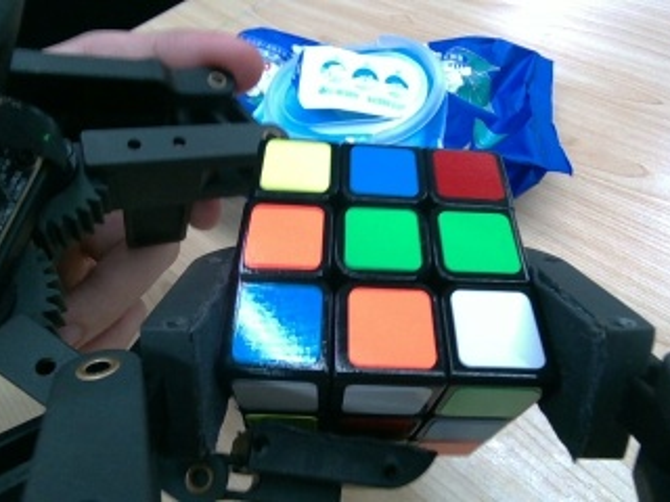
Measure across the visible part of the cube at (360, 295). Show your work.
True size ≈ 5.1 cm
Edges: (236, 288), (537, 306)
Size in pixels = √((537 - 236)² + (306 - 288)²) = 302 px
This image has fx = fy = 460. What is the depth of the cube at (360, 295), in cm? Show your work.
Distance = focal length · true size / size in pixels = 460 · 5.1 / 302 = 7.8 cm
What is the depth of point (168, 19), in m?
0.420
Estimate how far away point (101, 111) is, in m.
0.109
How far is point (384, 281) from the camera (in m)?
0.076
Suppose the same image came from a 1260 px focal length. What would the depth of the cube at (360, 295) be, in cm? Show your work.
Distance = focal length · true size / size in pixels = 1260 · 5.1 / 302 = 21.3 cm
